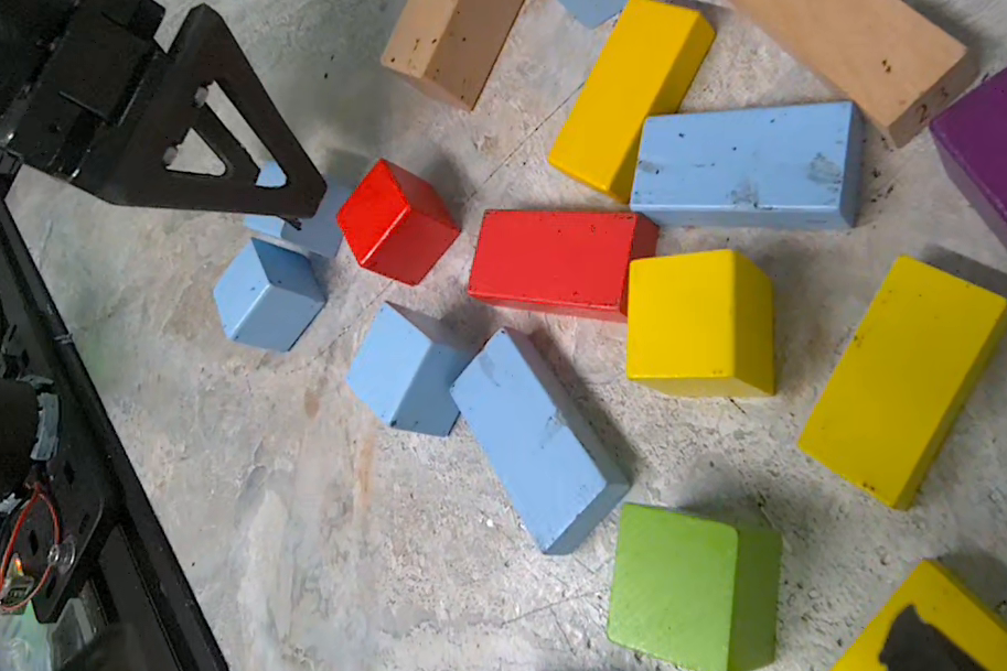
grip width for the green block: 4.0 centimetres
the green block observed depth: 16.8 centimetres
